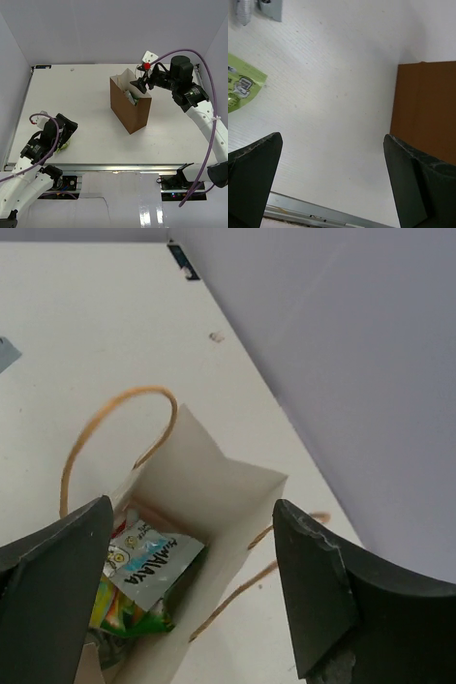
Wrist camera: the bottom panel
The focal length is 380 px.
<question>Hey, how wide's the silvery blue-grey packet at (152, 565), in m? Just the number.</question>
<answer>0.079</answer>
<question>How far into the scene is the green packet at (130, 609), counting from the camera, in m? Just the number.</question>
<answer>0.356</answer>
